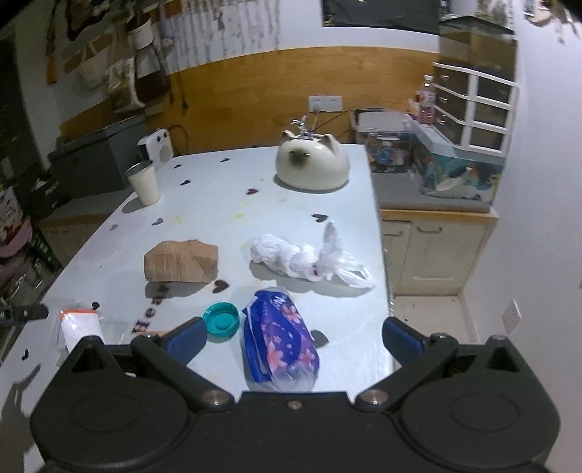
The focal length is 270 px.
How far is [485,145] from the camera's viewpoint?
0.731 m

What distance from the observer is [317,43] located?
1034 mm

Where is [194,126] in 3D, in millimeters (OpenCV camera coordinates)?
(-601, -744, 1387)

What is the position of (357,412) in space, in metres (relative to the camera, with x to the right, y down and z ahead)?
(0.013, 0.035, 0.051)

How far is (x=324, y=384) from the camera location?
0.891 feet

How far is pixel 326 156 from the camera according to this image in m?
0.535

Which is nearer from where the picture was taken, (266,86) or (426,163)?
(426,163)

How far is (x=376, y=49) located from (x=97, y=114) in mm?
1821

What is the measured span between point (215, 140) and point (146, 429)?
1623 millimetres

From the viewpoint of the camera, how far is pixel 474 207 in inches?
34.32

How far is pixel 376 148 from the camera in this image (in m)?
1.009

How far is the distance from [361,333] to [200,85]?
59.26 inches

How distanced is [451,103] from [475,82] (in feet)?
0.507

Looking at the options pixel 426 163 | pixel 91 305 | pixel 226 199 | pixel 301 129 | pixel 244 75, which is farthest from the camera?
pixel 244 75

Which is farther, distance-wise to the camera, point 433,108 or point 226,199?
point 433,108

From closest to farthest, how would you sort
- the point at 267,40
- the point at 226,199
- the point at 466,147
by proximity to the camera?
the point at 226,199, the point at 466,147, the point at 267,40

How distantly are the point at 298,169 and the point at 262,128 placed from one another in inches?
37.93

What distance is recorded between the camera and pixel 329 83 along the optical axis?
115.8 centimetres

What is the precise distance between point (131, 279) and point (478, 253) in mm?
1232

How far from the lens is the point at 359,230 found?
0.469m

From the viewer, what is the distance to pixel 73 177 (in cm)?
127.2

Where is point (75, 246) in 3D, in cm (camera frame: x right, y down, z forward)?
(-153.6, -4.1, 141.6)

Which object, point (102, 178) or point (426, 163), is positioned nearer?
point (426, 163)
